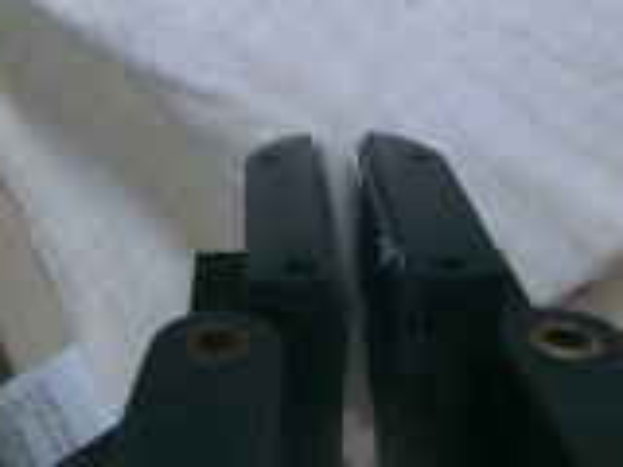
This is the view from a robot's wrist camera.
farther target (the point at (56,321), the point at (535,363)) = The point at (56,321).
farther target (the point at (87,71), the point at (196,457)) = The point at (87,71).
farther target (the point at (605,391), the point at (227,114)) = The point at (227,114).
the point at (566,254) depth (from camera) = 0.117 meters.
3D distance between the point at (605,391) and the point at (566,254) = 0.054 meters.
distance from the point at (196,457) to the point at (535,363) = 0.028 meters.
